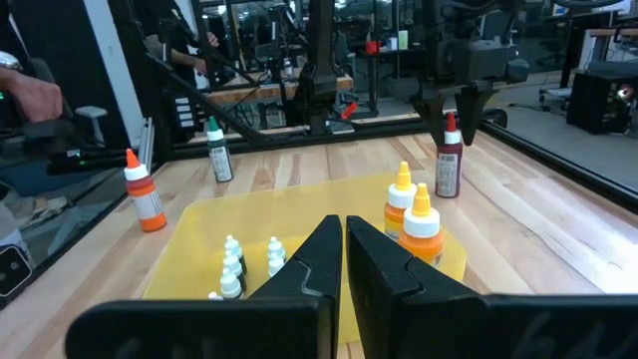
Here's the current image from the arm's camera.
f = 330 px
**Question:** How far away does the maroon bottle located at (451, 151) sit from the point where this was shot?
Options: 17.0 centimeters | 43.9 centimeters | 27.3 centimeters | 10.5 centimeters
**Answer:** 43.9 centimeters

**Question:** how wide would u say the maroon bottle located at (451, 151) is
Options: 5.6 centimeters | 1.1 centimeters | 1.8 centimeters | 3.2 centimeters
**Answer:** 3.2 centimeters

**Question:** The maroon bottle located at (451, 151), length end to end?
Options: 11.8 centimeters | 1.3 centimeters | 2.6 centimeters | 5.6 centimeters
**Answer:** 11.8 centimeters

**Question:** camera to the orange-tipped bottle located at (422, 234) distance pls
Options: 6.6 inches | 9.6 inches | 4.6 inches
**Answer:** 9.6 inches

